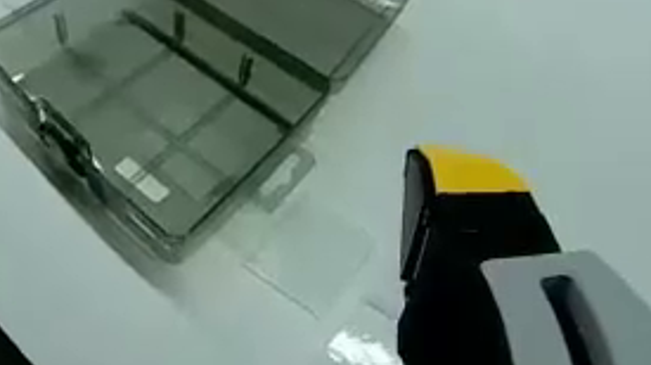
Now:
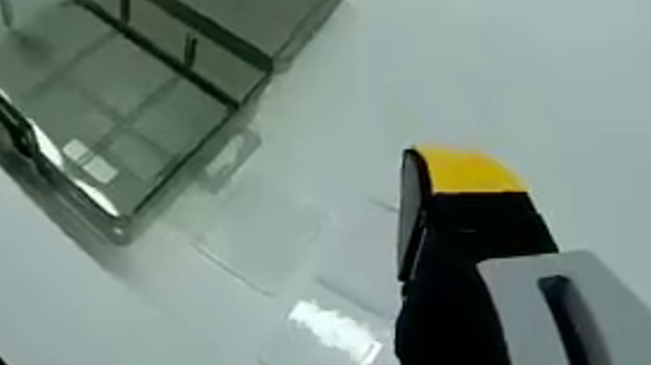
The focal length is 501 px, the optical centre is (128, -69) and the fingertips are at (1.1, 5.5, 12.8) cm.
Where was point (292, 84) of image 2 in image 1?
[346, 105]
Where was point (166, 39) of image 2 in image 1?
[221, 58]
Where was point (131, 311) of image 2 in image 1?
[179, 329]
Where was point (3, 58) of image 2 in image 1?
[55, 74]
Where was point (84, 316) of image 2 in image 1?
[130, 334]
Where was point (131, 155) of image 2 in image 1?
[183, 174]
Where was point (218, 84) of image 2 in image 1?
[272, 104]
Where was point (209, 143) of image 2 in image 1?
[265, 163]
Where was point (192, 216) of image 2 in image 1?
[246, 236]
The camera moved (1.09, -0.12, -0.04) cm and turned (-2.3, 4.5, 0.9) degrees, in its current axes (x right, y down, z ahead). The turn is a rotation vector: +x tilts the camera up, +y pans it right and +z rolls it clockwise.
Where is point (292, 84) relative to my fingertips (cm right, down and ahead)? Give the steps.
Match in image 1: (346, 105)
Lens distortion: too large to triangulate
Depth by eye ≈ 28.5 cm
Right of the camera ≈ 10.0 cm
Down from the camera ≈ 9.3 cm
Offset = (right, down, depth) - fingertips = (10.0, 9.3, 28.5) - (1.1, 5.5, 12.8) = (8.9, 3.8, 15.7) cm
Would the fingertips close on that exact spot? no
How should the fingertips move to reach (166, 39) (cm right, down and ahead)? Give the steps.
Match in image 1: (221, 58)
Lens distortion: too large to triangulate
Depth by eye ≈ 30.0 cm
Right of the camera = (x - centre x) × depth / focal length = (166 - 128) × 30.0 / 501 = 2.3 cm
Down from the camera = (y - centre y) × depth / focal length = (39 - (-69)) × 30.0 / 501 = 6.5 cm
Offset = (right, down, depth) - fingertips = (2.3, 6.5, 30.0) - (1.1, 5.5, 12.8) = (1.2, 1.0, 17.2) cm
Would the fingertips close on that exact spot? no
